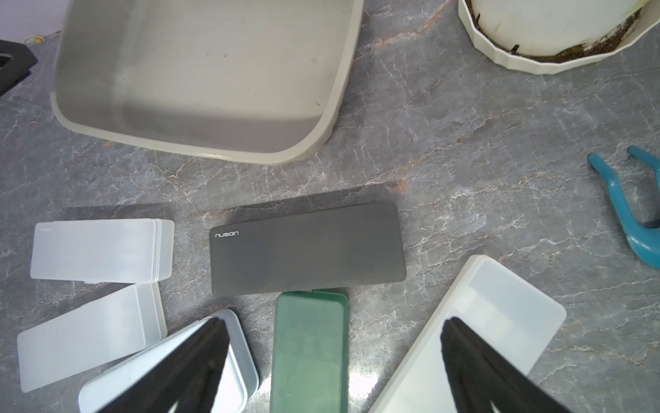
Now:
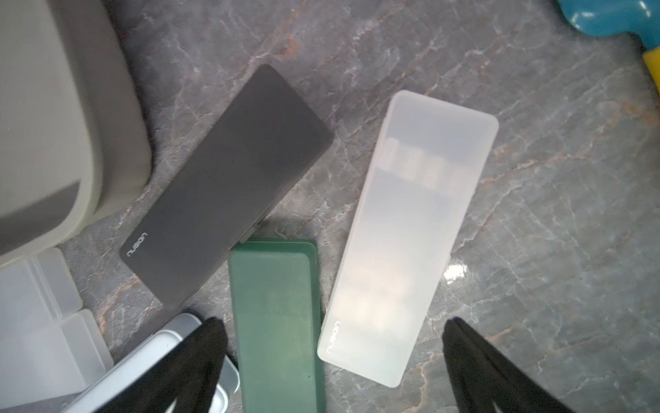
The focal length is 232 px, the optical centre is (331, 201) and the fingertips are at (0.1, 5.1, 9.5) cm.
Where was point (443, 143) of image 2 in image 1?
[515, 310]
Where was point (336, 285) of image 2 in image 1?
[390, 394]
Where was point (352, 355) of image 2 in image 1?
out of view
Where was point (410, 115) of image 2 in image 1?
[492, 279]
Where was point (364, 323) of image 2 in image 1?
out of view
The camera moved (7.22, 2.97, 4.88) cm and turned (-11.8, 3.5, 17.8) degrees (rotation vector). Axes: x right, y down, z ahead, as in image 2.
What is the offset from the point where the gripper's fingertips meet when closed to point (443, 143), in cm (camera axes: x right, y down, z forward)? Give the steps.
In image 1: (515, 310)
Lens distortion: small, but non-square pixels can throw off triangulation
Estimated depth ≈ 15.0 cm
Right of the camera ≈ 7.3 cm
Down from the camera ≈ -3.5 cm
From the fingertips = (right, down, depth) − fingertips = (7.3, -3.5, 15.0) − (0.1, 5.1, 9.5) = (7.2, -8.6, 5.5) cm
Between the fingers? no
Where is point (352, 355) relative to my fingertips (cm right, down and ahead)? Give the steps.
In image 1: out of view, so can't triangulate
Estimated depth ≈ 18.4 cm
Right of the camera ≈ 1.7 cm
Down from the camera ≈ 11.4 cm
From the fingertips = (right, down, depth) − fingertips = (1.7, 11.4, 18.4) − (0.1, 5.1, 9.5) = (1.6, 6.3, 8.9) cm
Between the fingers? no
